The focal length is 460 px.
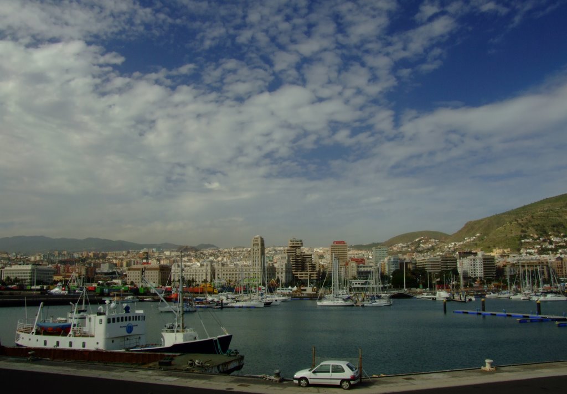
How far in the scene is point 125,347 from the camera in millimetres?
29891

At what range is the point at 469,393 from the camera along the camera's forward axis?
571 inches

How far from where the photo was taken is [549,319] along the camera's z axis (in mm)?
62750

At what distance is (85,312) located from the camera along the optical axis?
3725cm

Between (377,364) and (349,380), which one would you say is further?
(377,364)

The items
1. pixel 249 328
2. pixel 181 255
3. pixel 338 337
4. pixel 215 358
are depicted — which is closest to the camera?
pixel 215 358

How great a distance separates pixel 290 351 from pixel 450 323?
32944 mm

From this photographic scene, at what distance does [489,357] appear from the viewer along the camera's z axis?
3459cm

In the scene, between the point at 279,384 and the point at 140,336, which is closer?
the point at 279,384

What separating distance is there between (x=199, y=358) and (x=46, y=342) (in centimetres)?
1323

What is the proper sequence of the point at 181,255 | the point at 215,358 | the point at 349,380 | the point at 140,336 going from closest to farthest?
1. the point at 349,380
2. the point at 215,358
3. the point at 140,336
4. the point at 181,255

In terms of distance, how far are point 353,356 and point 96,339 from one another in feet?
61.8

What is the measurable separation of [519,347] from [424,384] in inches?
1146

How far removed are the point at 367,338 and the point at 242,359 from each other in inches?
914

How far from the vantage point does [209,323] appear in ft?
218

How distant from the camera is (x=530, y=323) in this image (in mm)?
59625

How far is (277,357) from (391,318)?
1567 inches

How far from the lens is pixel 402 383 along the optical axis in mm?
16391

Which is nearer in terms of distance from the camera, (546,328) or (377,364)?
(377,364)

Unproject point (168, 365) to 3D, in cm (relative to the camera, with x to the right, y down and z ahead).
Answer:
(-559, 820, 2233)

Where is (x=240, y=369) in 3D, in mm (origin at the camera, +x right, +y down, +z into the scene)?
(-2704, 10905, 28922)

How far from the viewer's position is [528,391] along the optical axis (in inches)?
575

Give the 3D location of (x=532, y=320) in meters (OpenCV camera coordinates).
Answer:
(33.57, 16.69, 61.91)
